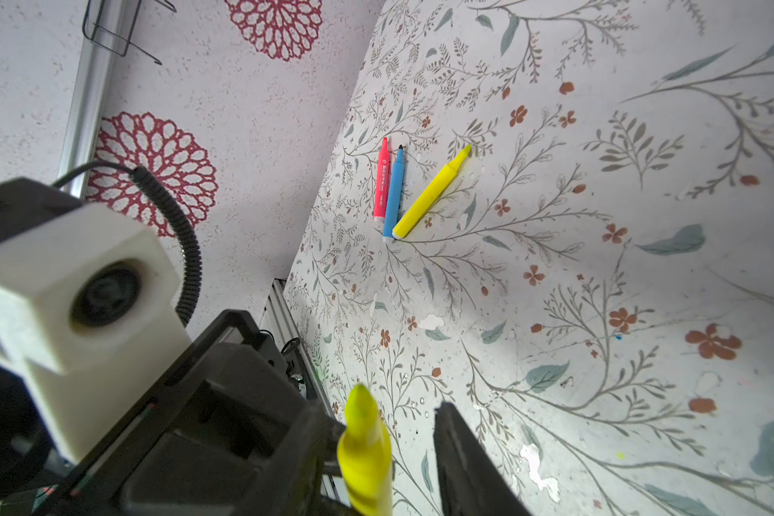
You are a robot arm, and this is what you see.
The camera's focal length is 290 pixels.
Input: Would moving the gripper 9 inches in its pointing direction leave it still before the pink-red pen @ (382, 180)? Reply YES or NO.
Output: YES
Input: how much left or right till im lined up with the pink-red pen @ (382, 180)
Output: Roughly 0.3 inches to the right.
